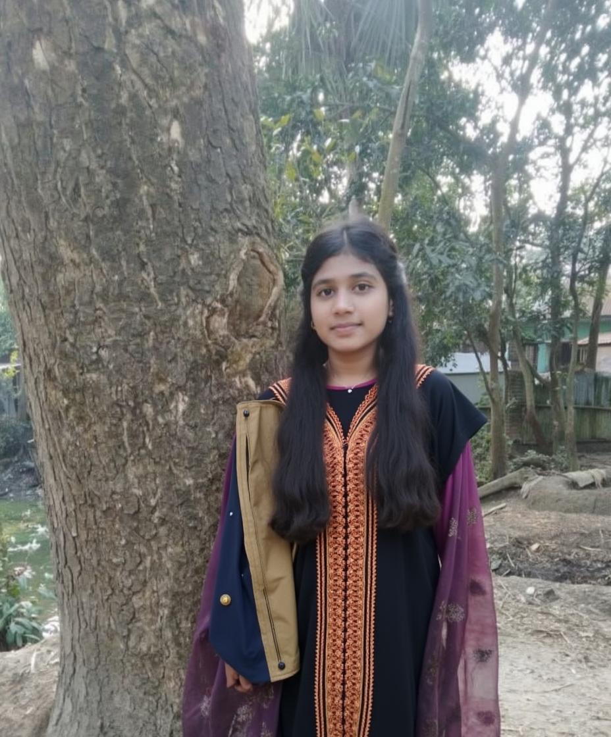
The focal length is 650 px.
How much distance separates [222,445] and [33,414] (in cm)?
57

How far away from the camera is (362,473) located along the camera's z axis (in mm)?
1634

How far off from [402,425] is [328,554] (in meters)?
0.38

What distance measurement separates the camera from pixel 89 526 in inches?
70.9

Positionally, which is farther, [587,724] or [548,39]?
[548,39]

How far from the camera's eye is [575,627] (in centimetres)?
379

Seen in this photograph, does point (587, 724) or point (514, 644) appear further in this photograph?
point (514, 644)

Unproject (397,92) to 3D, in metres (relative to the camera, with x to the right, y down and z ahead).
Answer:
(0.82, -2.45, 5.75)

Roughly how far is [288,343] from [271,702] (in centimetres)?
98

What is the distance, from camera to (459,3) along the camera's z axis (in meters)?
7.38

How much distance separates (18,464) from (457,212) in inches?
461

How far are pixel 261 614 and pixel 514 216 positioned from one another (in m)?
9.55

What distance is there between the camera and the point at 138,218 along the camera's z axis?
1672mm

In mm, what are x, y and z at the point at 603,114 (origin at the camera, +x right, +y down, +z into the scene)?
(4281, -3657, 9305)

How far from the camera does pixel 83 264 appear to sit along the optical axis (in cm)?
167

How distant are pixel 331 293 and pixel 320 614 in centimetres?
83

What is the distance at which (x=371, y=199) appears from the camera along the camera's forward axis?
19.9 ft

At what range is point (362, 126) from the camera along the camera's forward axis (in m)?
5.96

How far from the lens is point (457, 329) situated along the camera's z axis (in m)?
8.79

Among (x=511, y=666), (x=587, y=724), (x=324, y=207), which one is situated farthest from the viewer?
(x=324, y=207)

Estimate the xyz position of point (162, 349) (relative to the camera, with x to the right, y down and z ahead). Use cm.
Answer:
(-38, -5, 171)

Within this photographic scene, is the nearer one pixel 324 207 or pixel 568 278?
pixel 324 207

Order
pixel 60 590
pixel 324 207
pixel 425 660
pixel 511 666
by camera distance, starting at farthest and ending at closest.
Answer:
pixel 324 207 > pixel 511 666 > pixel 60 590 > pixel 425 660
